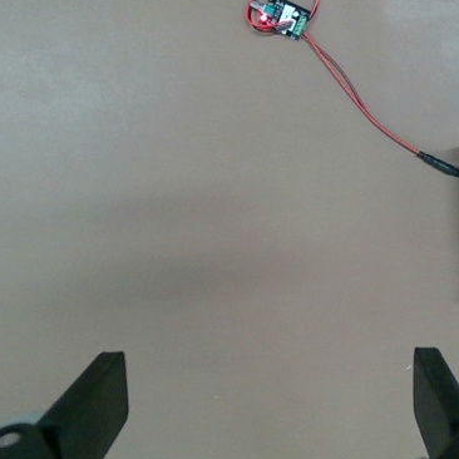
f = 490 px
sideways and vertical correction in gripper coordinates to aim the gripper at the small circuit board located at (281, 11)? It's 1.5 cm left and 21.1 cm up.
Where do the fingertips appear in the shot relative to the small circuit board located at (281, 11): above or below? The fingertips appear below the small circuit board located at (281, 11) in the shot.
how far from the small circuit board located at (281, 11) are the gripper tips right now About 44.6 cm straight-line.
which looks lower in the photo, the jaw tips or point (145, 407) In the photo, point (145, 407) appears lower than the jaw tips.
